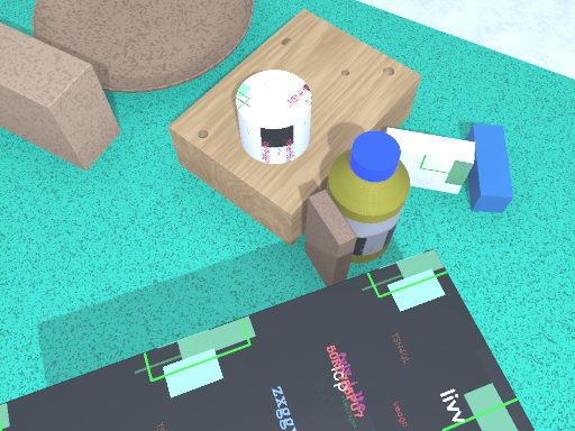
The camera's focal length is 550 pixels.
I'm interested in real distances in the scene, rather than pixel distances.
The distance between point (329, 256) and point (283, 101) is 111 millimetres.
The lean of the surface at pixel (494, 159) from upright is 90 deg.
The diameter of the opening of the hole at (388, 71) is 9 millimetres.
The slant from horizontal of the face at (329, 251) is 90 deg.
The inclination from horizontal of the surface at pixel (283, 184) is 0 deg.
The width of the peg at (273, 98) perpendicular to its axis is 52 millimetres.
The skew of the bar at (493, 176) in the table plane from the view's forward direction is 4 deg.
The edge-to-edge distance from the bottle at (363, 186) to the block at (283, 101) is 4 millimetres.
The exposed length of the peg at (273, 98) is 42 millimetres.
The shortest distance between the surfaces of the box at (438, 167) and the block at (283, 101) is 7 millimetres.
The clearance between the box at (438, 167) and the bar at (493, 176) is 7 millimetres.
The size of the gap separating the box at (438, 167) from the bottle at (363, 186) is 24 millimetres.
